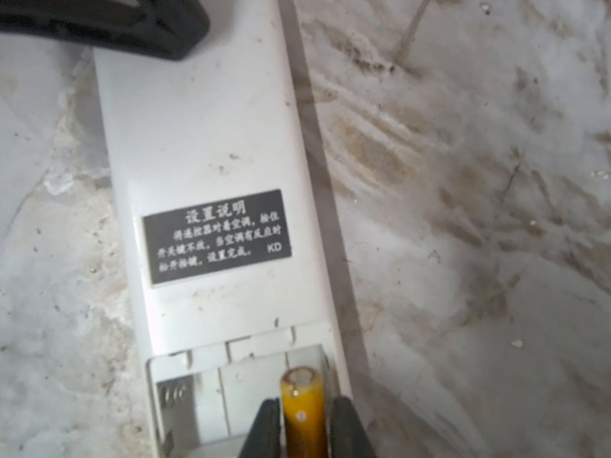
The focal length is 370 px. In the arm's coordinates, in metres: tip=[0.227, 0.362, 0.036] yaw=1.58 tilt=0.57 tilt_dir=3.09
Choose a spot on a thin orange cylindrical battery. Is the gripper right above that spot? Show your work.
Thin orange cylindrical battery: at (304, 429)
Where the gripper would land: (301, 418)
Offset right in the picture ≈ 0.000 m
Offset up in the picture ≈ 0.002 m
Picture right, in the arm's axes = (cos(yaw), sin(yaw)) = (cos(1.58), sin(1.58)) = (-0.009, 1.000)
Picture up, in the arm's axes = (-sin(yaw), cos(yaw)) = (-1.000, -0.009)
Move = offset right × picture right + offset up × picture up = 0.000 × (-0.009, 1.000) + 0.002 × (-1.000, -0.009) = (-0.002, 0.000) m
Target = tip + move = (0.227, 0.362) + (-0.002, 0.000) = (0.225, 0.362) m
Length of the move = √((-0.002)² + 0.000²) = 0.002 m
Lined up (within 0.02 m)? 0.002 < 0.02, so yes
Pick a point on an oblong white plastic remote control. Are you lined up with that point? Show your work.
Oblong white plastic remote control: at (209, 138)
Where the gripper would land: (301, 418)
Offset right in the picture ≈ -0.024 m
Offset up in the picture ≈ 0.067 m
Picture right, in the arm's axes = (cos(yaw), sin(yaw)) = (cos(1.58), sin(1.58)) = (-0.009, 1.000)
Picture up, in the arm's axes = (-sin(yaw), cos(yaw)) = (-1.000, -0.009)
Move = offset right × picture right + offset up × picture up = -0.024 × (-0.009, 1.000) + 0.067 × (-1.000, -0.009) = (-0.067, -0.025) m
Target = tip + move = (0.227, 0.362) + (-0.067, -0.025) = (0.160, 0.337) m
Length of the move = √((-0.067)² + (-0.025)²) = 0.072 m
Lined up (within 0.02 m)? 0.072 ≥ 0.02, so no
